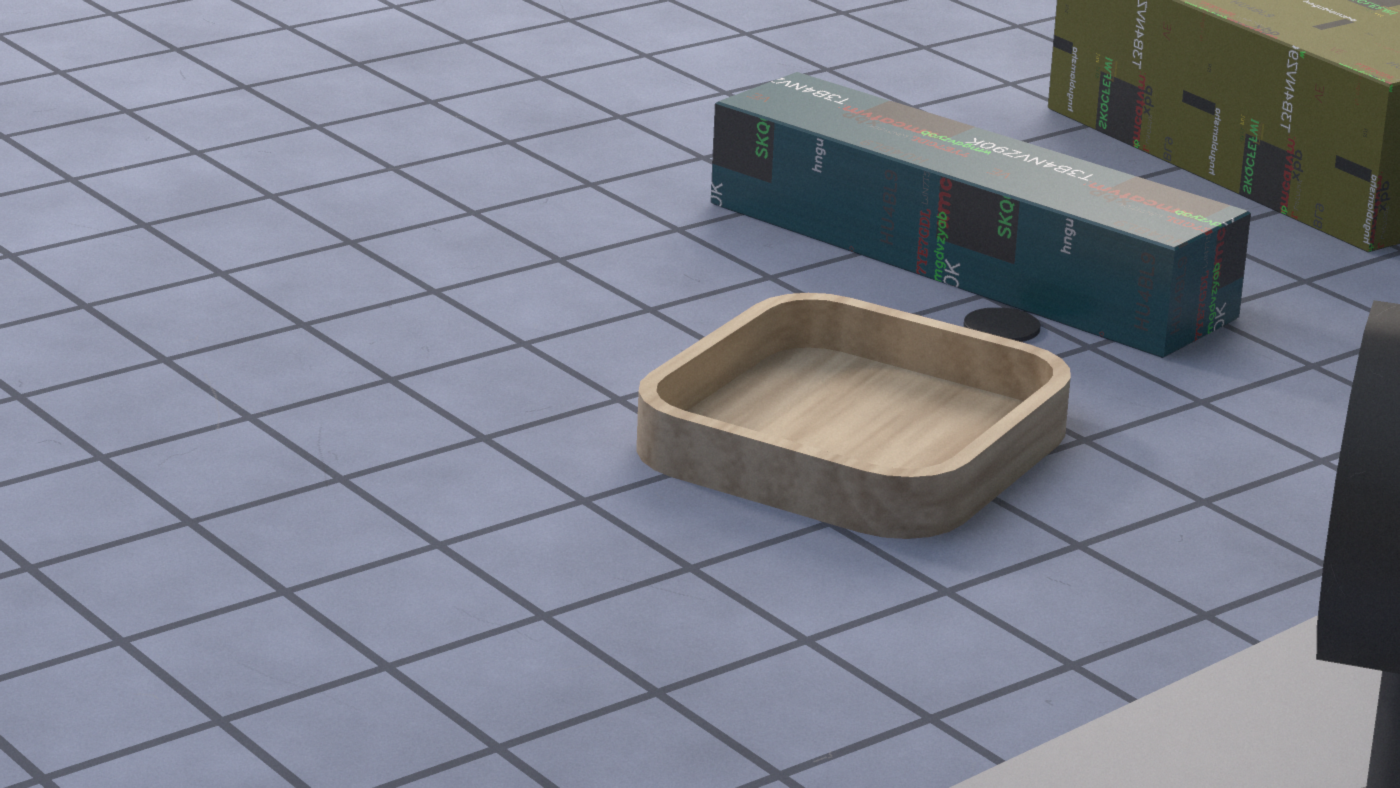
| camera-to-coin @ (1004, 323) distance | 112 cm |
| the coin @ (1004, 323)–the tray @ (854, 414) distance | 9 cm |
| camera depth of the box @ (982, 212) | 113 cm |
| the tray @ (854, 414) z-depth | 105 cm |
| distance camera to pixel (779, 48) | 136 cm |
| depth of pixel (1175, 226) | 110 cm |
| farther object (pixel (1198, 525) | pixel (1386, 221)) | pixel (1386, 221) |
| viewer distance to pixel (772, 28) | 138 cm |
